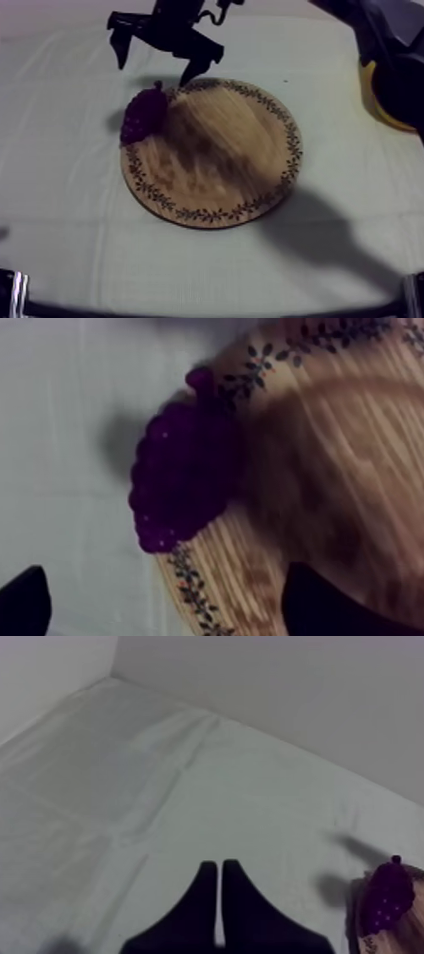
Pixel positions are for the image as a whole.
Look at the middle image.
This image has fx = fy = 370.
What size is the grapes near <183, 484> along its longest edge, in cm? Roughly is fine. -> 10 centimetres
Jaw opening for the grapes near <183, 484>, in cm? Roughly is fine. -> 7 centimetres
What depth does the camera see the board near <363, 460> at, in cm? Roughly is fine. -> 22 centimetres
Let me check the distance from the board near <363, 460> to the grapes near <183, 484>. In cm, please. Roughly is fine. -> 12 centimetres
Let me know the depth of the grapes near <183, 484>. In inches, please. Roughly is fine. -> 8 inches
